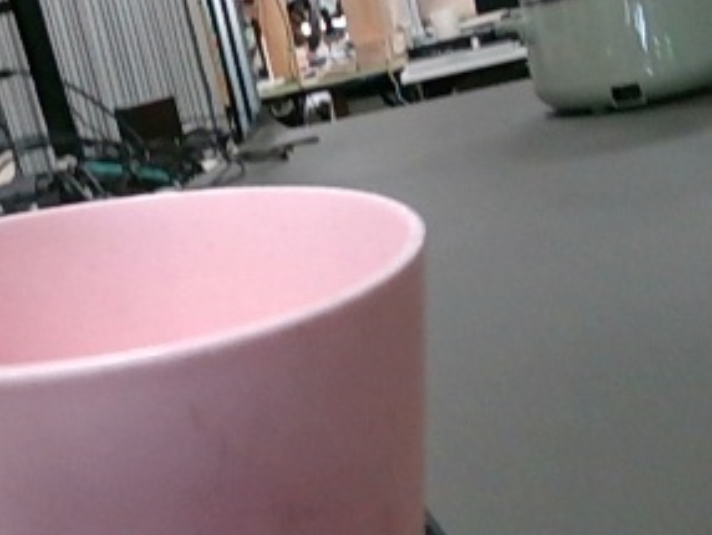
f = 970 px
What distance separates the pink cup seen at (115,449) from the camera? (Unit: inches) Roughly is fine. about 3 inches
Is the pot seen at (641,28) farther from the camera than the surface at (541,384), or is it the other way around? the pot seen at (641,28)
Does the camera see the surface at (439,192) at a greater distance than the surface at (242,242)? yes
Find the depth of the surface at (601,1). (Unit: inches) Roughly is fine. about 42 inches
Which is closest to the camera between the surface at (275,327) and the surface at (623,488)? the surface at (275,327)
depth from camera for the surface at (563,334)
(Unit: inches) Roughly is fine. about 18 inches
How far is the surface at (563,334) to the pot seen at (641,28)? (Unit: inches) Roughly is fine. about 27 inches
